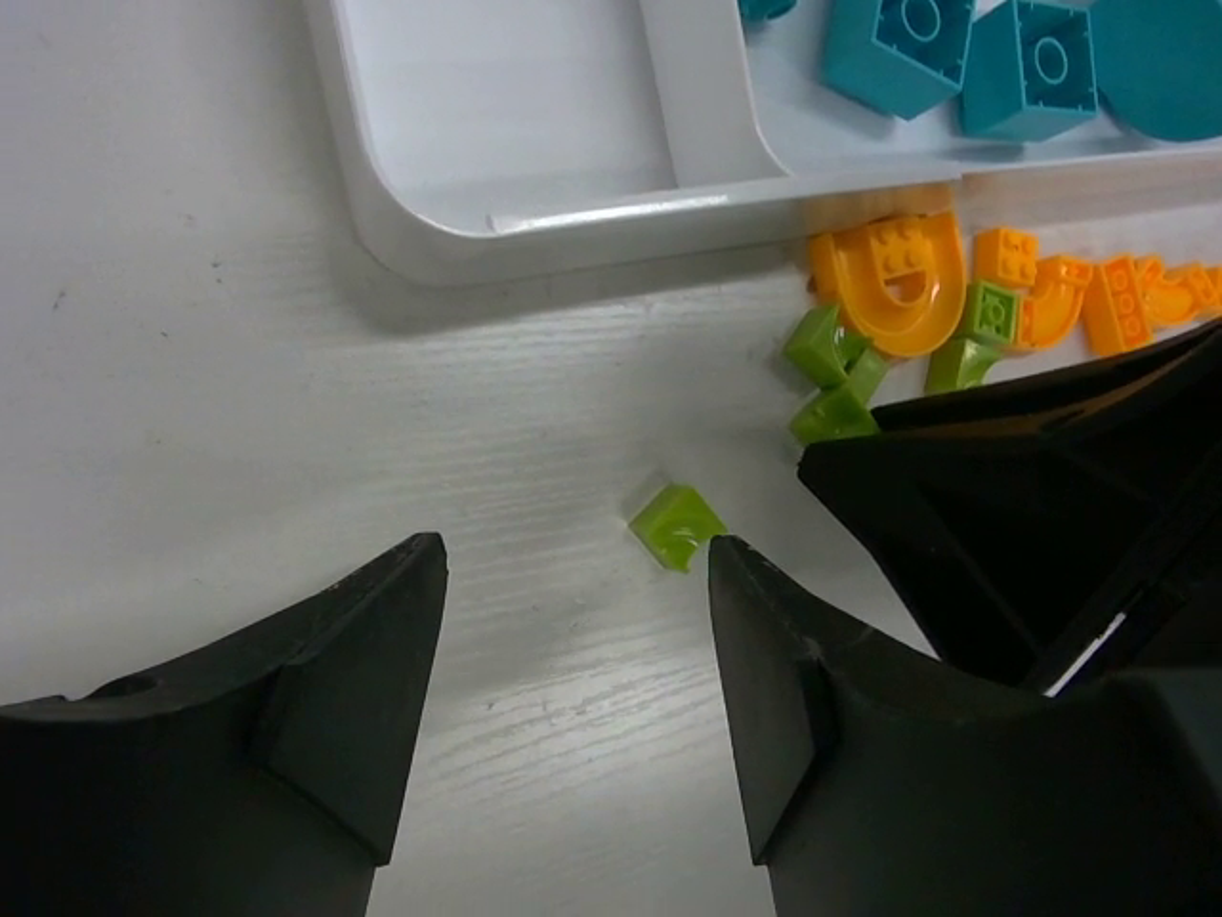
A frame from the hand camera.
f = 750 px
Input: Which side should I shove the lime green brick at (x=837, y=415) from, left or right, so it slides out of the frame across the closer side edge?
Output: left
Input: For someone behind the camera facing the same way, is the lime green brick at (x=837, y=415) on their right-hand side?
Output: yes
